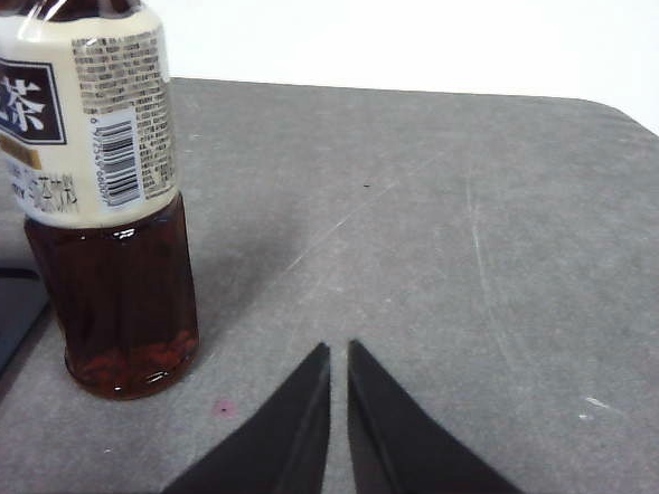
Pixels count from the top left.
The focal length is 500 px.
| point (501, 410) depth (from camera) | 0.259 meters |
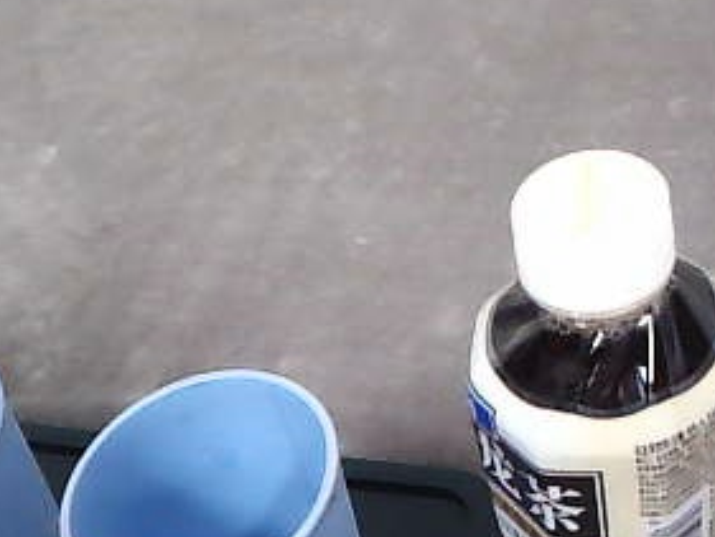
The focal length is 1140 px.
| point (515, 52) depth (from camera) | 0.624 meters |
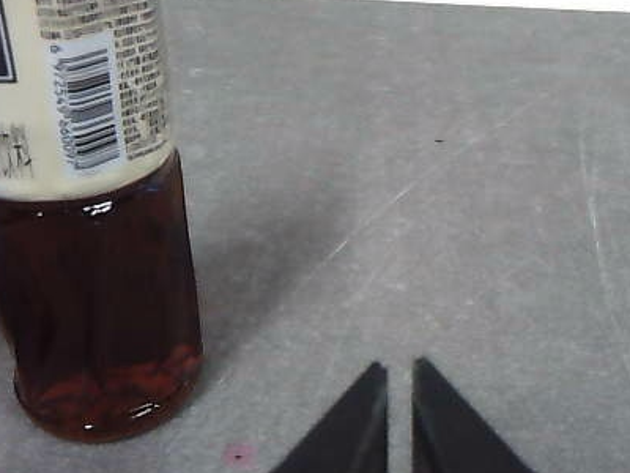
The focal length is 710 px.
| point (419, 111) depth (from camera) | 0.481 meters |
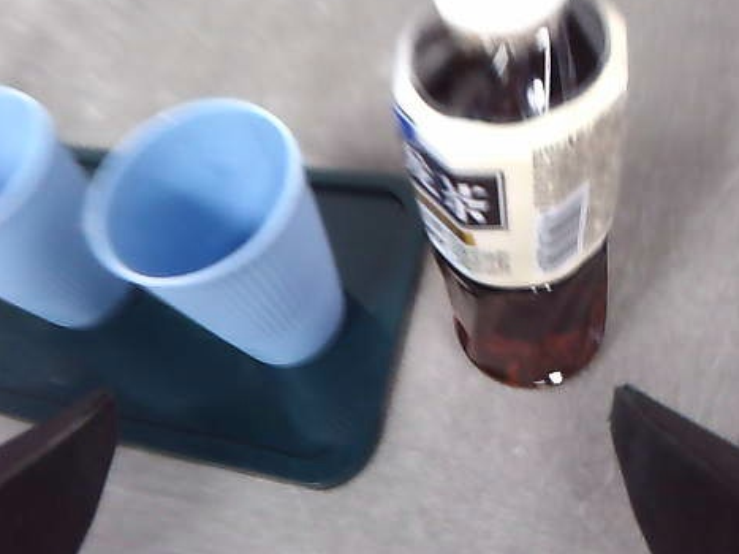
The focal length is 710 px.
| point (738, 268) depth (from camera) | 0.321 meters |
